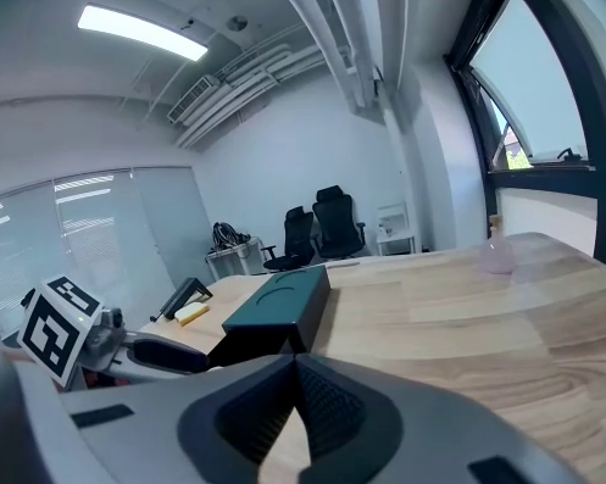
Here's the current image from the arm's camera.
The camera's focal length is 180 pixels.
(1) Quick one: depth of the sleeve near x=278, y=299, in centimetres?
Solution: Approx. 33.7 cm
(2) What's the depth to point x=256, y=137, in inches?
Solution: Approx. 104.2 in
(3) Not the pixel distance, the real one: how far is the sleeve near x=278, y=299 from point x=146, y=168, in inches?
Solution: Approx. 128.9 in
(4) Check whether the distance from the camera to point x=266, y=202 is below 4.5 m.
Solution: Yes
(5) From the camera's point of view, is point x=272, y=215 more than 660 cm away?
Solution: No
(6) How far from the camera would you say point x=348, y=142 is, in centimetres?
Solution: Approx. 226.4 cm
